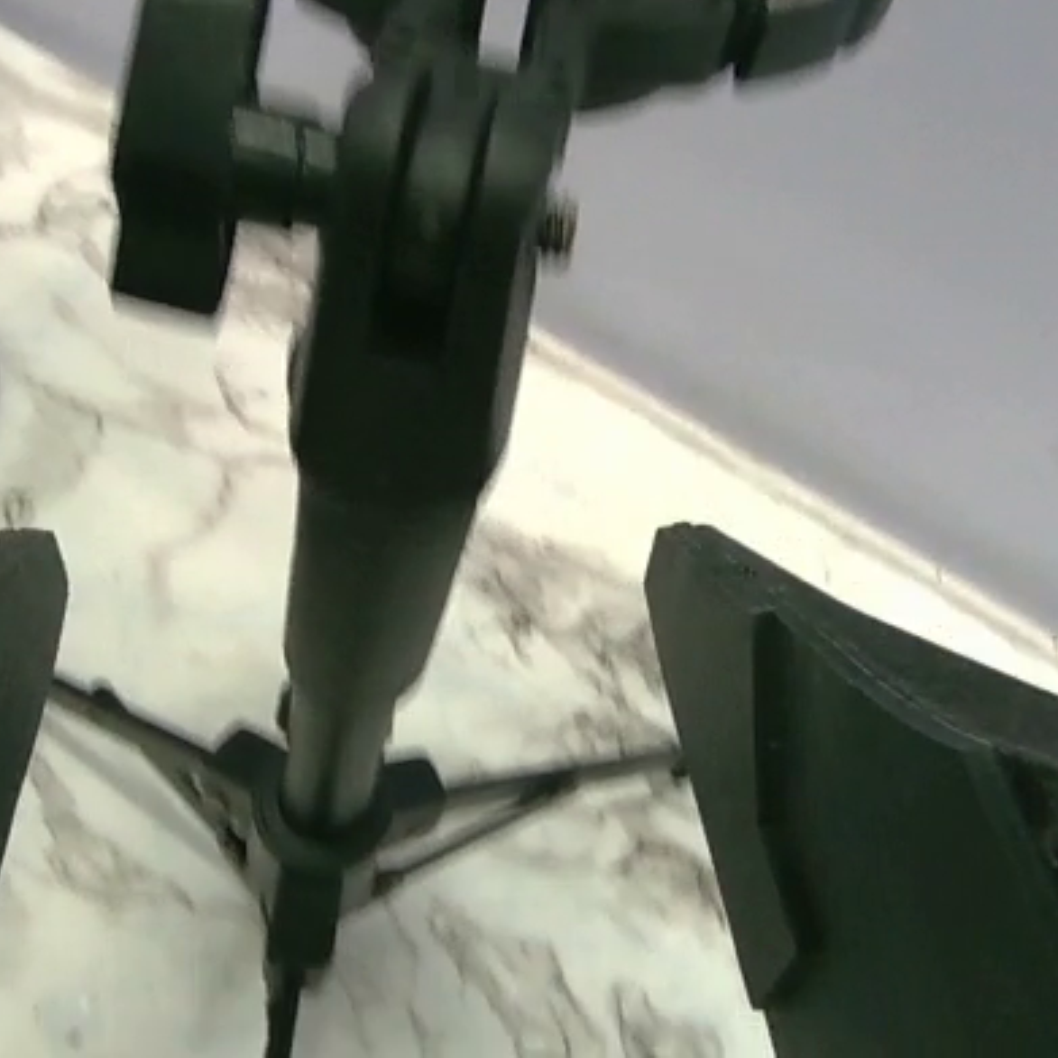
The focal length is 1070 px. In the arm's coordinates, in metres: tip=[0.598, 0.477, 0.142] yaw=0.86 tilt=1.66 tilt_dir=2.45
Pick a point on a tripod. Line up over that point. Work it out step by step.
Tripod: pixel (428, 198)
Where the gripper would land: (353, 554)
Offset right in the picture: about -0.002 m
Offset up in the picture: about -0.023 m, ignoring height (the point only appears above the landing spot because of the viewpoint)
Picture right, in the arm's axes = (cos(yaw), sin(yaw)) = (cos(0.86), sin(0.86)) = (0.652, 0.758)
Picture up, in the arm's axes = (-sin(yaw), cos(yaw)) = (-0.758, 0.652)
Move = offset right * picture right + offset up * picture up = -0.002 * (0.652, 0.758) + (-0.023) * (-0.758, 0.652) = (0.016, -0.017) m
Target = tip + move = (0.598, 0.477) + (0.016, -0.017) = (0.614, 0.460) m
Length of the move = sqrt(0.016^2 + (-0.017)^2) = 0.023 m
Lined up before moving (within 0.02 m)? 0.023 >= 0.02, so no
